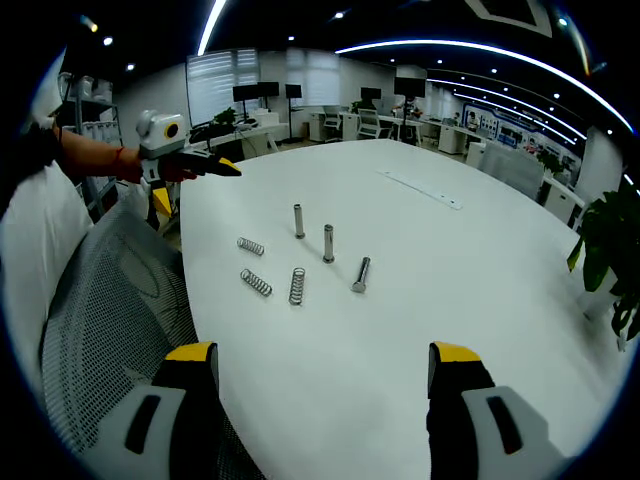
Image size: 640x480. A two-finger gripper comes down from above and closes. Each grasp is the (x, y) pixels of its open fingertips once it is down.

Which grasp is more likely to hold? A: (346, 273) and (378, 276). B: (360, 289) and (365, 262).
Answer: A

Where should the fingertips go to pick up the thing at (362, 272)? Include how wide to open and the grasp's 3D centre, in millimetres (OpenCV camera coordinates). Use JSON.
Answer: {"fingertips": [[358, 299], [366, 255]], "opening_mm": 84, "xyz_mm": [53, 38, 284]}

